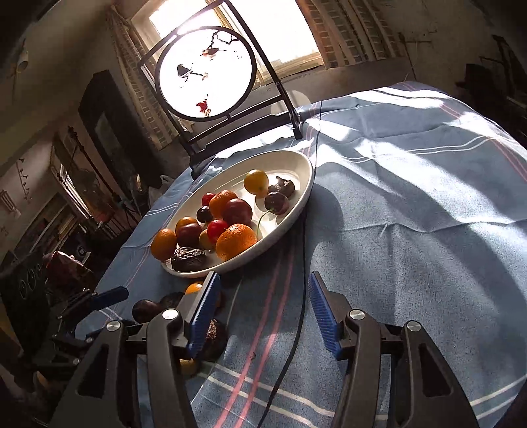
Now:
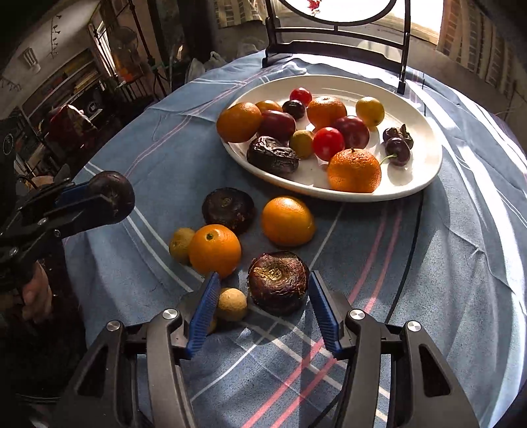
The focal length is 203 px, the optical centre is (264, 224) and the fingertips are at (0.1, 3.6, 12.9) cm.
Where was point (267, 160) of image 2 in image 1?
[180, 264]
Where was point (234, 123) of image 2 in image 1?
[157, 247]
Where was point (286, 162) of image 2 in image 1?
[193, 260]
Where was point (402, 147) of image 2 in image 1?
[274, 198]
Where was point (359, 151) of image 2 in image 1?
[229, 228]
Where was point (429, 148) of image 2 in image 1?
[305, 179]
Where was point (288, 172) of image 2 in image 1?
[197, 265]
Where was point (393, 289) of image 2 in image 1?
[294, 317]
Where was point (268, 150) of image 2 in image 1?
[178, 257]
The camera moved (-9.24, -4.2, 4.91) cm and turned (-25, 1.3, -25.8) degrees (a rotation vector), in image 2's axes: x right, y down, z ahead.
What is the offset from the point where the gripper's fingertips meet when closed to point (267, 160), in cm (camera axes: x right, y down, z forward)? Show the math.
Same point in image 1: (180, 264)
Lens distortion: too large to triangulate
Depth ≈ 15.5 cm
Right of the camera ≈ 0.2 cm
Down from the camera ≈ -5.1 cm
Offset = (right, down, depth) - fingertips = (0.2, -5.1, 15.5) - (0.1, 3.6, 12.9) = (0.1, -8.7, 2.6) cm
If I closed now, would that point be between the fingertips? no
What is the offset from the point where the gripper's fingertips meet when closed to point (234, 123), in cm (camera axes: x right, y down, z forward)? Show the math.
Same point in image 1: (157, 247)
Lens distortion: too large to triangulate
Depth ≈ 16.0 cm
Right of the camera ≈ -2.6 cm
Down from the camera ≈ -8.8 cm
Offset = (right, down, depth) - fingertips = (-2.6, -8.8, 16.0) - (0.1, 3.6, 12.9) = (-2.7, -12.4, 3.1) cm
If I closed now, would that point be between the fingertips? no
